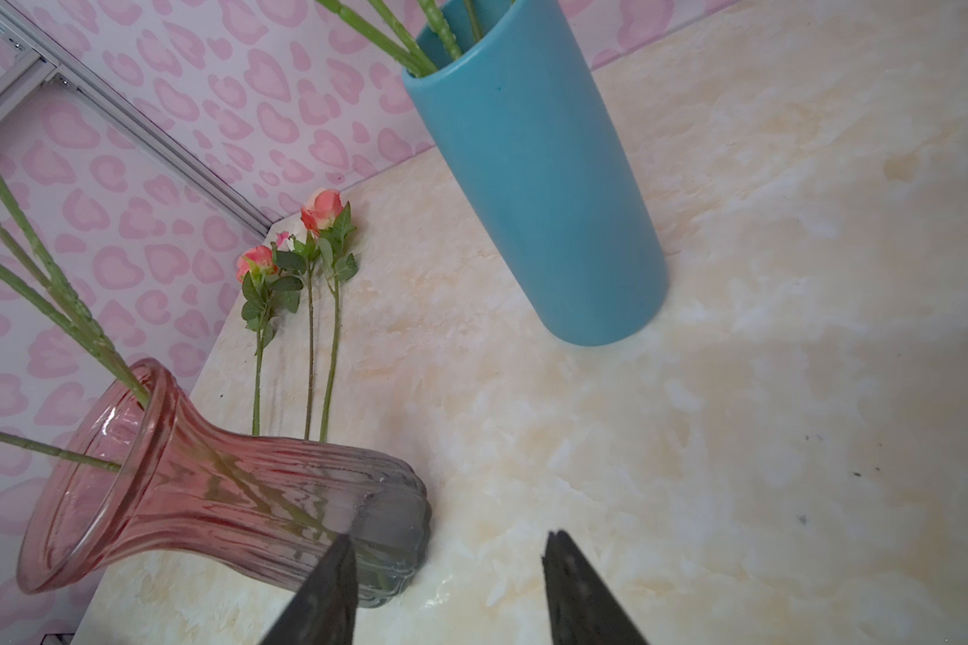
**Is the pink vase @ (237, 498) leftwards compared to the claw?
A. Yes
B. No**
A

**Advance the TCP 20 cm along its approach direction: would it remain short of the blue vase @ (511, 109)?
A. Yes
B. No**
B

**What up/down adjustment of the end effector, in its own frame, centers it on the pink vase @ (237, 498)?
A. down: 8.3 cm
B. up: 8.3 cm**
A

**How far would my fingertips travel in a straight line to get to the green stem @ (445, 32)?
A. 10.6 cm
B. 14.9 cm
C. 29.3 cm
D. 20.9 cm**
D

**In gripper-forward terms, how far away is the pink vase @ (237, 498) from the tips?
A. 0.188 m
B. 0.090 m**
B

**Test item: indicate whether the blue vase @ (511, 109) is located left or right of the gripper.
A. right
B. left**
A

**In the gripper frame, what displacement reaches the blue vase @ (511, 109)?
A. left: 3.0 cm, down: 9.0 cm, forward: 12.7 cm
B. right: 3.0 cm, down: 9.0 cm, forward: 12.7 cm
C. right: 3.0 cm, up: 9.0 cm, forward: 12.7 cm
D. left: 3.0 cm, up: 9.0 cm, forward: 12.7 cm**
C

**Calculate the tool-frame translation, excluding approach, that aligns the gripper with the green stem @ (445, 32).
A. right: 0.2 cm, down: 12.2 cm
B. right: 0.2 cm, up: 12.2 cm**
B

